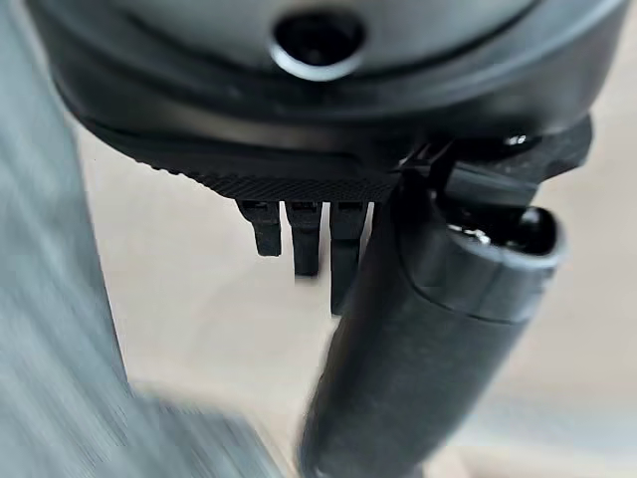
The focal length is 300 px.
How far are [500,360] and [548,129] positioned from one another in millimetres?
47

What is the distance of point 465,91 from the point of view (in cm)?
4.4

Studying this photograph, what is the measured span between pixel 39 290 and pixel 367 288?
636mm

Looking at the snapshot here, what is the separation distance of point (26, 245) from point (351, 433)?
63.7 centimetres

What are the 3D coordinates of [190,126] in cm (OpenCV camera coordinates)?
(-2.4, -2.1, 5.1)

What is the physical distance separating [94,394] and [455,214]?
67.5 centimetres

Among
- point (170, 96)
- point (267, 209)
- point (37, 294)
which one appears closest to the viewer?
point (170, 96)

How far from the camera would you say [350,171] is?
61 mm

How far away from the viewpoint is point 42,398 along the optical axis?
0.47 meters

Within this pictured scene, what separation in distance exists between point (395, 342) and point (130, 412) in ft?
2.19

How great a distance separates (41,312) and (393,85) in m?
0.66

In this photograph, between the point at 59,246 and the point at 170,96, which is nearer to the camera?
the point at 170,96

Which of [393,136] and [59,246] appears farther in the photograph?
[59,246]

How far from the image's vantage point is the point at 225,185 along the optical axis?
8.0cm

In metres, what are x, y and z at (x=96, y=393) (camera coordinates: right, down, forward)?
(-0.403, 0.242, 0.518)

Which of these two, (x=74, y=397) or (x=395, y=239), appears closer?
(x=395, y=239)

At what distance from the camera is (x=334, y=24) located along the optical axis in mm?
41

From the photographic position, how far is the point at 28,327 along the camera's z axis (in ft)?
1.54

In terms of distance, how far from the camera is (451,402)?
70mm

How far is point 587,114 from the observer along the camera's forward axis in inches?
2.23

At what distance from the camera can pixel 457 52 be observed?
0.138 feet

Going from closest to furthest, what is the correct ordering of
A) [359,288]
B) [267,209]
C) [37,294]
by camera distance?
[359,288], [267,209], [37,294]

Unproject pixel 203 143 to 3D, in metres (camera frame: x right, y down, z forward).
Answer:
(-0.023, -0.019, 0.054)
